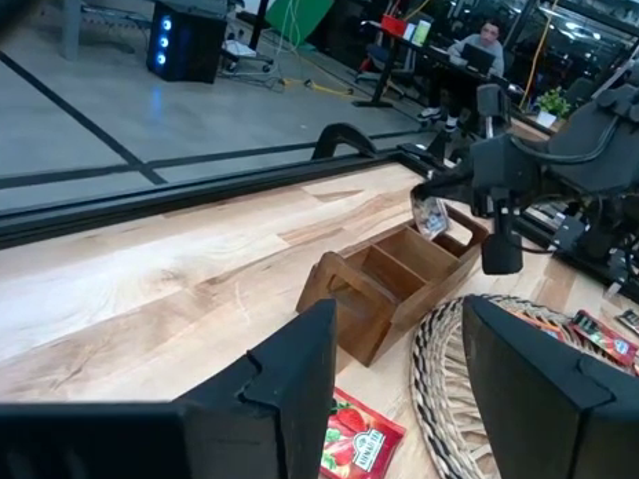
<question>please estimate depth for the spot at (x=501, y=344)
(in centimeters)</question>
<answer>7.9 cm</answer>
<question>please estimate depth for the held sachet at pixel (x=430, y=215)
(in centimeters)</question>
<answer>48.2 cm</answer>
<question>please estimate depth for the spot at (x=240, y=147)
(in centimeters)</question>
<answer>278.5 cm</answer>
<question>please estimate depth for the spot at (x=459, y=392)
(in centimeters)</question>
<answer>35.4 cm</answer>
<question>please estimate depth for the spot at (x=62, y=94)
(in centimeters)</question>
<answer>259.0 cm</answer>
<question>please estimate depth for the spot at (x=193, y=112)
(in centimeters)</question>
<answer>301.0 cm</answer>
